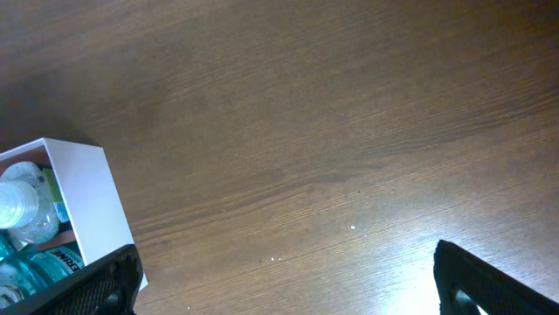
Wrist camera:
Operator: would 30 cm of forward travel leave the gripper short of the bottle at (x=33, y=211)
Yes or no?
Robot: No
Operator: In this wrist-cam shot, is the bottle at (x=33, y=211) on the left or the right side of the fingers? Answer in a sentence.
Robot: Aligning the TCP with the bottle at (x=33, y=211) requires a shift to the left.
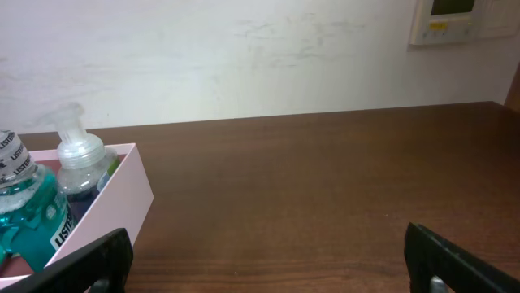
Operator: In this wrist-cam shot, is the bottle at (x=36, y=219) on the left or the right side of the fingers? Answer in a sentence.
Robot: Aligning the TCP with the bottle at (x=36, y=219) requires a shift to the left.
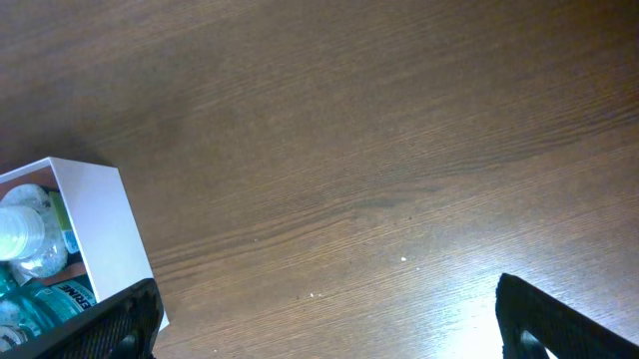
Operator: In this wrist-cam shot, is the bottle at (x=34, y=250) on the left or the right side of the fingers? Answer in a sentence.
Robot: Aligning the TCP with the bottle at (x=34, y=250) requires a shift to the left.
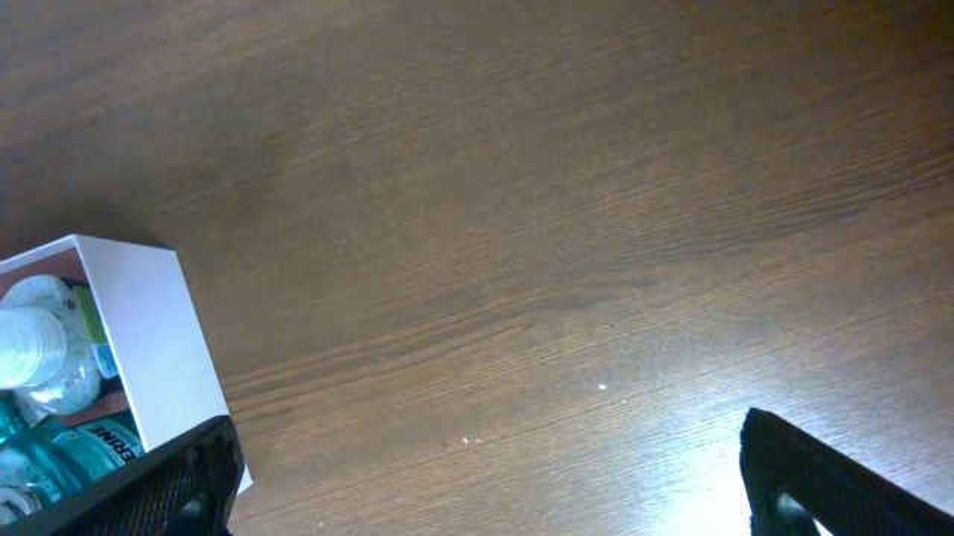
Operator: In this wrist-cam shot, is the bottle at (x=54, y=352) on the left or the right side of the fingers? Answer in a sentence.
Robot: Aligning the TCP with the bottle at (x=54, y=352) requires a shift to the left.
